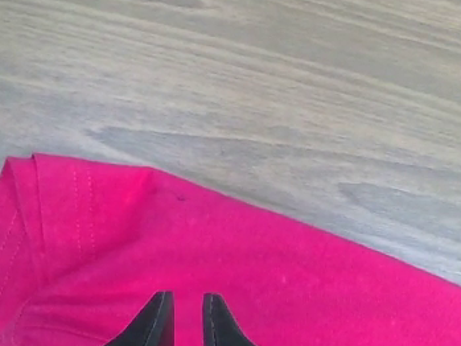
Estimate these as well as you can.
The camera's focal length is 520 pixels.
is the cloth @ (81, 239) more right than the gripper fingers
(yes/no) No
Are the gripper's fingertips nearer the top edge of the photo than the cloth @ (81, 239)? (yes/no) No.
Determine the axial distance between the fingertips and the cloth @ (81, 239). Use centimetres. 7.1 centimetres ahead.
